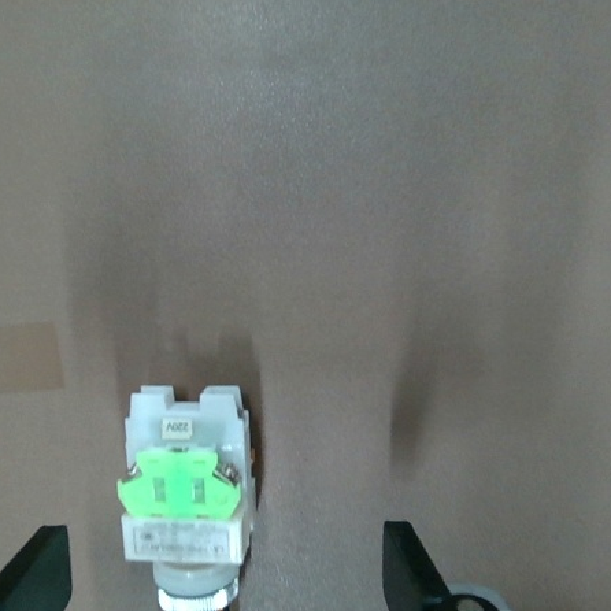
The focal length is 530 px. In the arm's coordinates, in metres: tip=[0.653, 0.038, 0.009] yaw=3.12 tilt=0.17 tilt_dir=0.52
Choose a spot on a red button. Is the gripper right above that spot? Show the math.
Red button: pixel (181, 528)
Spot straight below the gripper: (229, 534)
Gap right in the picture ≈ -0.011 m
Gap up in the picture ≈ 0.009 m
Picture right, in the arm's axes = (cos(yaw), sin(yaw)) = (cos(3.12), sin(3.12)) = (-1.000, 0.022)
Picture up, in the arm's axes = (-sin(yaw), cos(yaw)) = (-0.022, -1.000)
Move = gap right × picture right + gap up × picture up = -0.011 × (-1.000, 0.022) + 0.009 × (-0.022, -1.000) = (0.011, -0.009) m
Goal = tip + move = (0.653, 0.038) + (0.011, -0.009) = (0.664, 0.029) m
Length of the move = √(0.011² + (-0.009)²) = 0.014 m
Lined up (within 0.02 m)? 0.014 < 0.02, so yes
